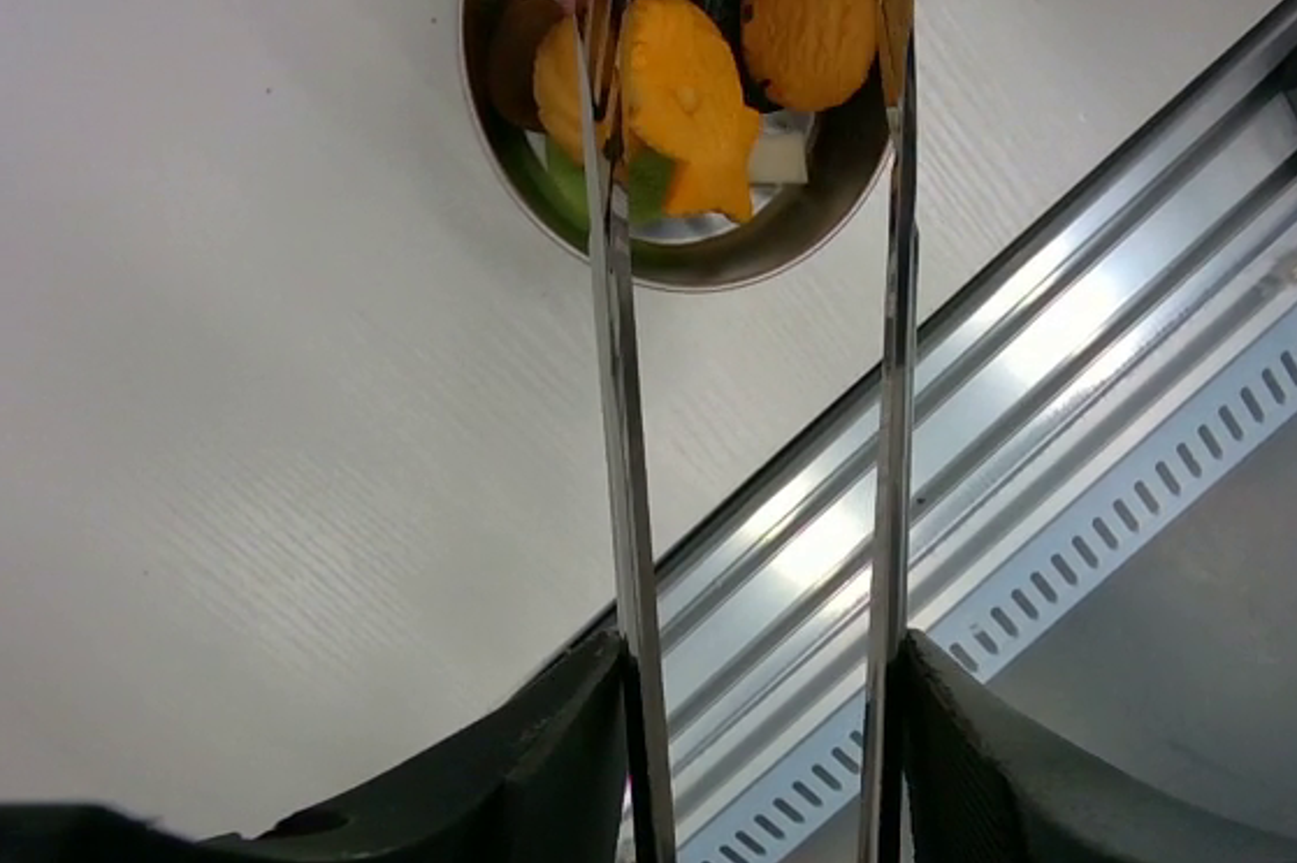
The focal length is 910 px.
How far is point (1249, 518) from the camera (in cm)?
38.6
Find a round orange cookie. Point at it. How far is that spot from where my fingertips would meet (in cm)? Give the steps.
Where the fingertips would meet: at (757, 652), depth ≈ 14.9 cm
Round orange cookie: at (803, 24), depth ≈ 24.7 cm
Forward = object depth - fingertip depth = 24.7 - 14.9 = 9.8 cm
Right of the fingertips ≈ 1.3 cm
Down from the fingertips ≈ -15.9 cm
Straight-line distance = √(forward² + right² + down²) = √(9.8² + 1.3² + (-15.9)²) = 18.7 cm
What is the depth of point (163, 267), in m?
0.277
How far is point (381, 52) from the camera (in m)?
0.269
